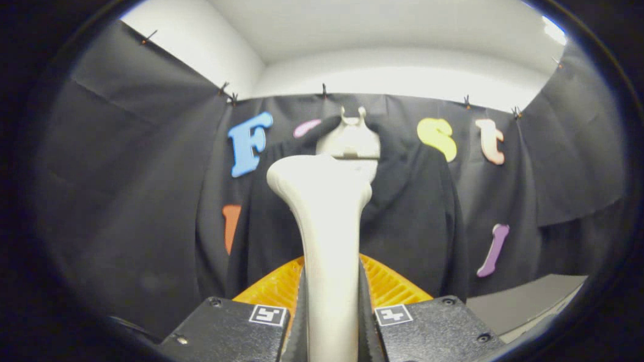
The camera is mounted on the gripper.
Measured from the camera, point (491, 249) is 21.7 inches away.
The scene depth at point (372, 130) is 14.6 inches.
The scene depth at point (285, 80) is 60.0 inches.
Judging by eye, point (309, 153) is 14.3 inches from the camera.
Comparing point (245, 82) and point (396, 175), the more distant object is point (245, 82).
